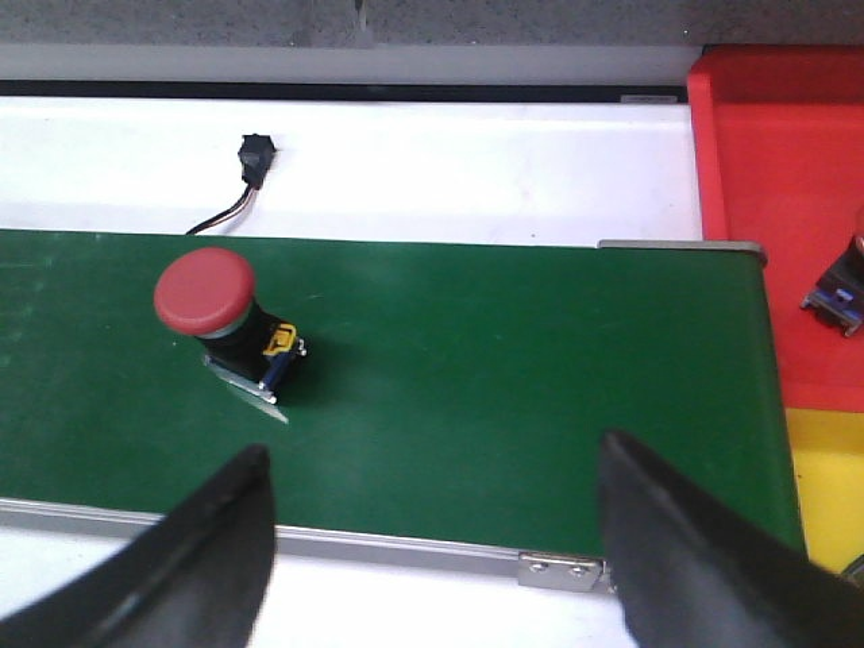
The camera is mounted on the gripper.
**Question:** If I flick the yellow tray @ (824, 473) sideways toward whichever left-or-right border of the image is farthest, does it go right or left?
**Answer:** Left.

**Question:** Suppose the picture is shown in a mirror. Does the yellow tray @ (824, 473) then appear on the right?
**Answer:** No.

